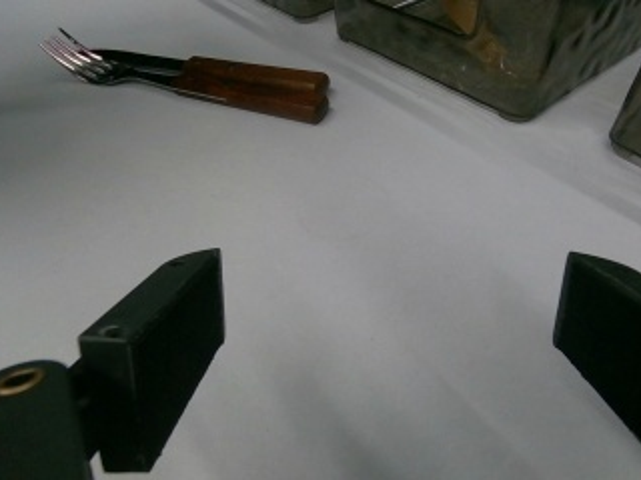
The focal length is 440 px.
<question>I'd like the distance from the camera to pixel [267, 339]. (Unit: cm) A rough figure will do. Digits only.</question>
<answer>15</answer>
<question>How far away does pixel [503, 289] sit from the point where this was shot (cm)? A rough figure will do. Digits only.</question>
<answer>15</answer>
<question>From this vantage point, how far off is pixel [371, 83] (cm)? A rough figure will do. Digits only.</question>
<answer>25</answer>
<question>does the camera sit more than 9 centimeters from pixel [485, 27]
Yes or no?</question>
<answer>yes</answer>
